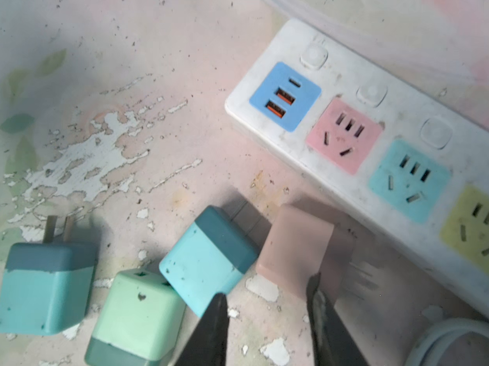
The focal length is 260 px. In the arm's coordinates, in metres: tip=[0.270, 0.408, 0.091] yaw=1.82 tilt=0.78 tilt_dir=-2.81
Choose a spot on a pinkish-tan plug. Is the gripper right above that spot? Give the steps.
Pinkish-tan plug: at (294, 243)
Going straight down, the gripper lands at: (272, 285)
Error right in the picture ≈ 0.012 m
Error up in the picture ≈ 0.020 m
Picture right, in the arm's axes = (cos(yaw), sin(yaw)) = (cos(1.82), sin(1.82)) = (-0.247, 0.969)
Picture up, in the arm's axes = (-sin(yaw), cos(yaw)) = (-0.969, -0.247)
Move = error right × picture right + error up × picture up = 0.012 × (-0.247, 0.969) + 0.020 × (-0.969, -0.247) = (-0.022, 0.007) m
New position = tip + move = (0.270, 0.408) + (-0.022, 0.007) = (0.248, 0.415) m
Distance to move = √((-0.022)² + 0.007²) = 0.023 m
Lined up (within 0.02 m)? 0.023 ≥ 0.02, so no
